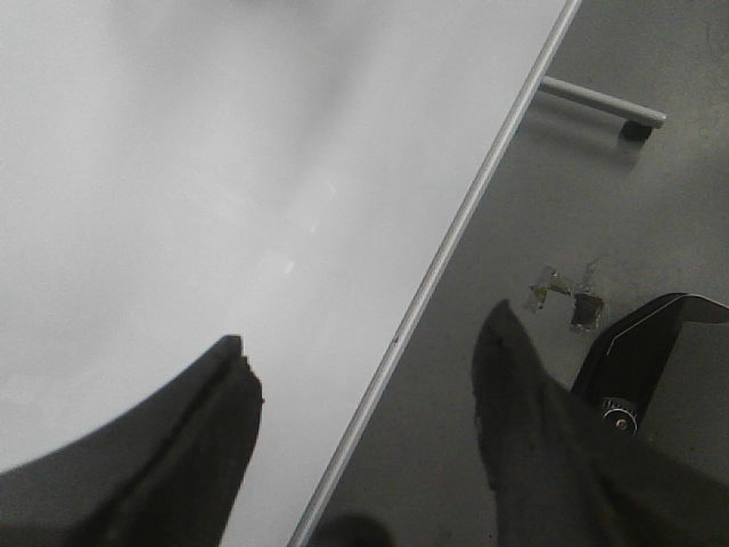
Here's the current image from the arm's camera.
The spot at (75, 285) is at a depth of 0.304 meters.
The spot at (44, 186) is at a depth of 0.286 meters.
The spot at (180, 437) is at a depth of 0.081 meters.
